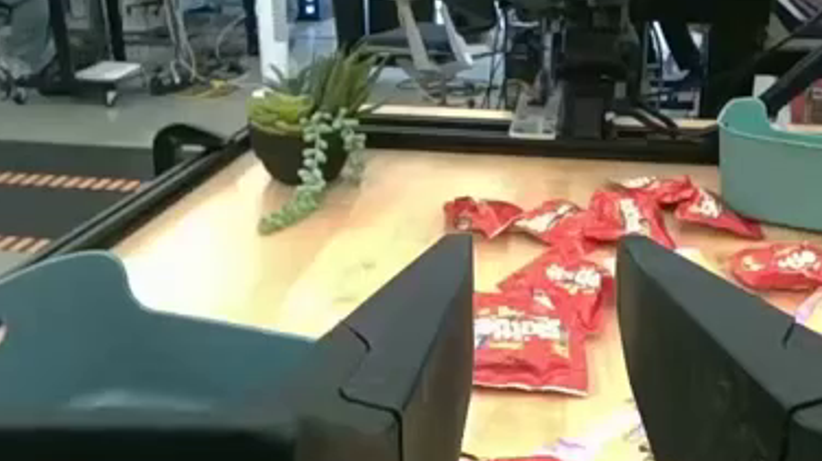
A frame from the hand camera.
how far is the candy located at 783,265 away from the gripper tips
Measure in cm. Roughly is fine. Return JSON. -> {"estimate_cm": 44}
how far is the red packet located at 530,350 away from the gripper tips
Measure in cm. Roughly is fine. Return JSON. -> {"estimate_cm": 30}
